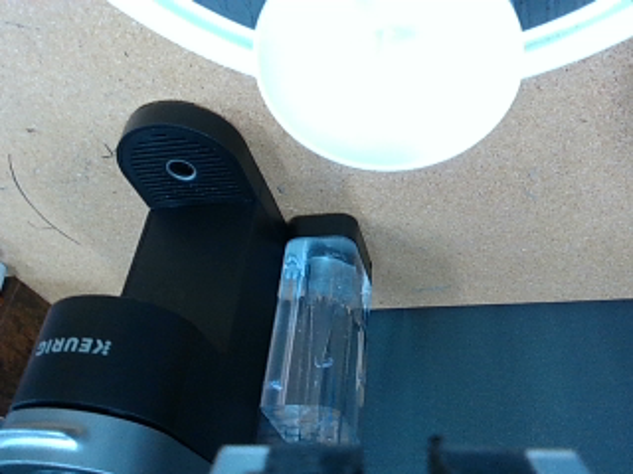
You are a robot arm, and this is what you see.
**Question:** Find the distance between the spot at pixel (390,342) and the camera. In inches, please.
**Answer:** Around 30.6 inches.

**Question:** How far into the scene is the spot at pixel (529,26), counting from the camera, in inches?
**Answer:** Around 9.4 inches.

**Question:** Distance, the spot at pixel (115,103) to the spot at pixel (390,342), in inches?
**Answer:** Around 17.3 inches.

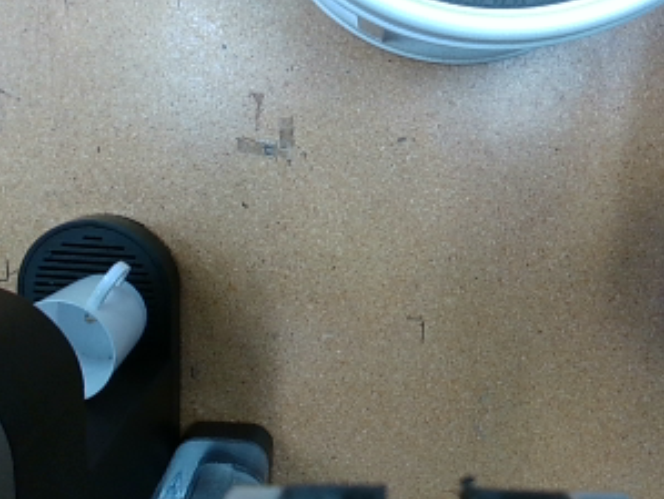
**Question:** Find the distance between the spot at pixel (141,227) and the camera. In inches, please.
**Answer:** Around 21.3 inches.

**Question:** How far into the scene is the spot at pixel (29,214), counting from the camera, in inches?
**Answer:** Around 21.7 inches.

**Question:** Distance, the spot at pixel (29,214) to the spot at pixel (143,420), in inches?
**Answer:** Around 7.7 inches.

